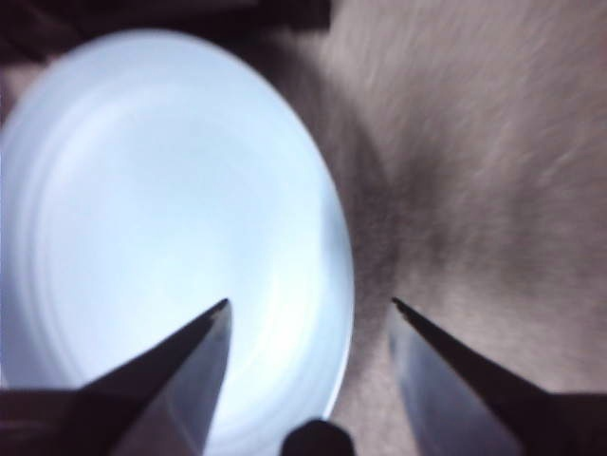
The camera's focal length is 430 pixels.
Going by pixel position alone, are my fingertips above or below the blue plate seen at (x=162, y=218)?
Below.
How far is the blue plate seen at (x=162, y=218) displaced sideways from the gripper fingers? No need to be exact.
Left: 7 centimetres.
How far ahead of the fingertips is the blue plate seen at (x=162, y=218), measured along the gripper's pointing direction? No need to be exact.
Approximately 9 centimetres.
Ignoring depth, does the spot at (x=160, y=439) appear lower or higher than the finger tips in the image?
Lower.
